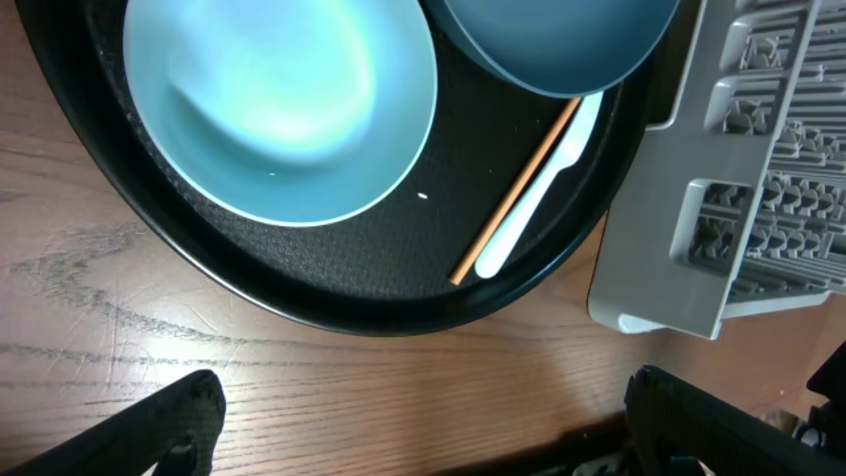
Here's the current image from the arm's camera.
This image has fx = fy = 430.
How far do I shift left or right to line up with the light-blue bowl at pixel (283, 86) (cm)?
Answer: 6.8 cm to the left.
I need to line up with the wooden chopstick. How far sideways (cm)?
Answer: 4.8 cm to the right.
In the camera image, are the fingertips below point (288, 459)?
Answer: No.
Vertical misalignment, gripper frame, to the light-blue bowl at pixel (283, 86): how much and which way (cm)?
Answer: 4.8 cm up.
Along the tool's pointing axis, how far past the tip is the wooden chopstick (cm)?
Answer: Around 19.6 cm.
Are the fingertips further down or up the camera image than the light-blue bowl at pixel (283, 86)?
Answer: Down.
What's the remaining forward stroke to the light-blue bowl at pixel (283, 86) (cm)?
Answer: Around 14.5 cm.
